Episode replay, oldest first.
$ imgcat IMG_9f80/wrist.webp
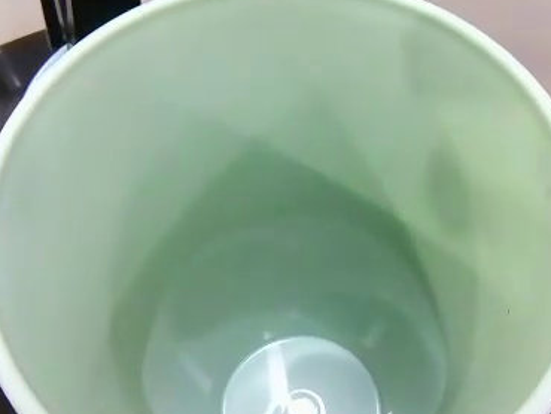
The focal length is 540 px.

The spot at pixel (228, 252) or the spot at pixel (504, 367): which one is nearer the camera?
The spot at pixel (504, 367).
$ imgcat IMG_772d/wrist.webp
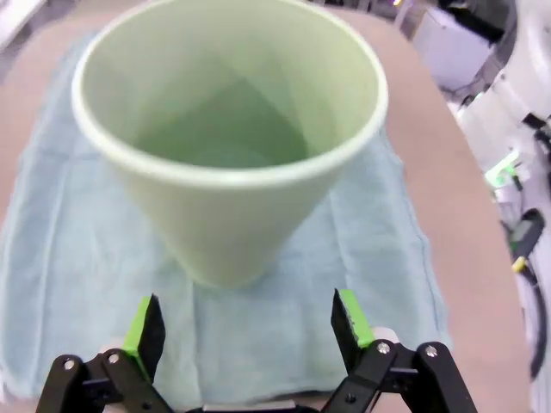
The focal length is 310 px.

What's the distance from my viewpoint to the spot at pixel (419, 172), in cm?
28.5 cm.
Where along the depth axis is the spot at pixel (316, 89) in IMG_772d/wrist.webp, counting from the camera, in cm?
11.6 cm.
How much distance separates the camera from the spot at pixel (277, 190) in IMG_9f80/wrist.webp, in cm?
13.9 cm.
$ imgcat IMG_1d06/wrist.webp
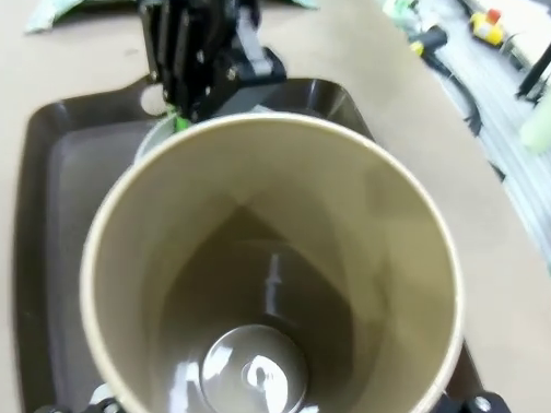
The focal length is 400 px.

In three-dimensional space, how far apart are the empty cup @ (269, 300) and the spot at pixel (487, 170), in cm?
33.3 cm.
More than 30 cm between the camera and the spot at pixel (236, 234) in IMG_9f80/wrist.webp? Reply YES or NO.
NO.
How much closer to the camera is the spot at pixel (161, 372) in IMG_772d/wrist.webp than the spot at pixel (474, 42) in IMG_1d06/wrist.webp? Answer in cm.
70.1 cm.
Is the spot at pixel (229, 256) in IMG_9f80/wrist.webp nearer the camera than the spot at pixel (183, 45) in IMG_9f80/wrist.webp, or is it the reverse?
The spot at pixel (183, 45) in IMG_9f80/wrist.webp.
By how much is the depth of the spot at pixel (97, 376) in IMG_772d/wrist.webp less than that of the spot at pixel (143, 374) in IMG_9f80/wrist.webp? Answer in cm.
5.1 cm.
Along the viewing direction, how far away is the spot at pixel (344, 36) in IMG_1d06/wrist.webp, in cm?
47.1 cm.
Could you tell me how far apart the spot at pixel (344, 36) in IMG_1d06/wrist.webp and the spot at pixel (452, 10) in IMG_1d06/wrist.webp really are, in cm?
73.0 cm.
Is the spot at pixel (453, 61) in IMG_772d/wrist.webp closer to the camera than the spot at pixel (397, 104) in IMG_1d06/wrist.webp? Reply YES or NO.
NO.
